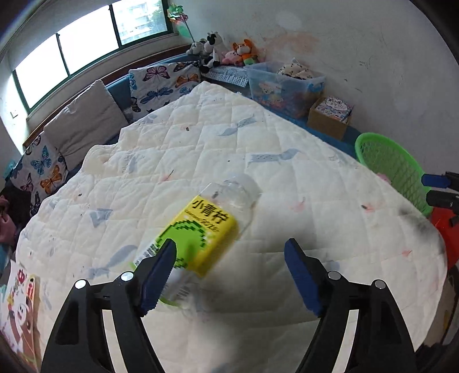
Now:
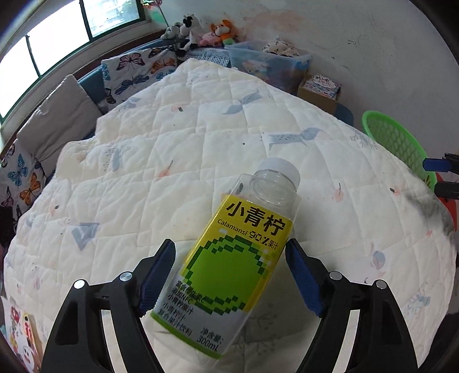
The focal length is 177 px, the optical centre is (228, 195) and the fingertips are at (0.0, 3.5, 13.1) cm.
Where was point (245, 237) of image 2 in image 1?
[198, 222]
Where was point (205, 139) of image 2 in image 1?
[200, 155]
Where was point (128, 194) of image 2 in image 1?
[137, 191]
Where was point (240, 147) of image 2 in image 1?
[225, 163]
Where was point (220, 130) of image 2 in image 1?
[213, 149]
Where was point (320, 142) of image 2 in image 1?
[296, 161]
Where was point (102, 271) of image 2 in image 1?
[108, 243]
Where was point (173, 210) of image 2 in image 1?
[166, 205]
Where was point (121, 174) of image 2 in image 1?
[134, 176]
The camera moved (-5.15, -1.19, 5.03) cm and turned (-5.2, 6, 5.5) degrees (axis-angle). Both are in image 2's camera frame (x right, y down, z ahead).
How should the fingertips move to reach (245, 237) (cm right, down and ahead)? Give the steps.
Match in image 1: (198, 222)
Lens distortion: small
Without the rotation = (198, 222) rotated by (5.2, -6, -5.5) degrees = (181, 210)
Shift in x = 181 - 245 = -64 px
Pixels from centre = 181 - 228 = -47 px
Depth = (focal length * move right - pixels from centre * move ahead) / shift = (177 * (-5.15) - (-47) * 5.03) / (-64) = (-911.55 - (-236.41)) / (-64) = -675.14 / (-64) = 10.5 cm
Right of the camera = (x - centre x) * depth / focal length = (245 - 228) * 10.5 / 177 = 1.0 cm
Down from the camera = (y - centre y) * depth / focal length = (237 - 195) * 10.5 / 177 = 2.5 cm
From the fingertips = (right, down, depth) - fingertips = (1.0, 2.5, 10.5) - (0.0, 3.5, 13.1) = (1.0, -1.0, -2.6) cm
Would the fingertips close on that exact spot? maybe
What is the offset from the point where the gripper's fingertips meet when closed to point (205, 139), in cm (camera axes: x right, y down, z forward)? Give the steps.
Match in image 1: (200, 155)
Lens distortion: small
Without the rotation = (200, 155) rotated by (5.2, -6, -5.5) degrees = (175, 140)
Shift in x = 175 - 205 = -30 px
Pixels from centre = 175 - 228 = -53 px
Depth = (focal length * move right - pixels from centre * move ahead) / shift = (177 * (-5.15) - (-53) * 5.03) / (-30) = (-911.55 - (-266.59)) / (-30) = -644.96 / (-30) = 21.5 cm
Right of the camera: about -3.0 cm
Down from the camera: about -7.1 cm
From the fingertips = (right, down, depth) - fingertips = (-3.0, -7.1, 21.5) - (0.0, 3.5, 13.1) = (-3.0, -10.6, 8.4) cm
Would the fingertips close on that exact spot? no
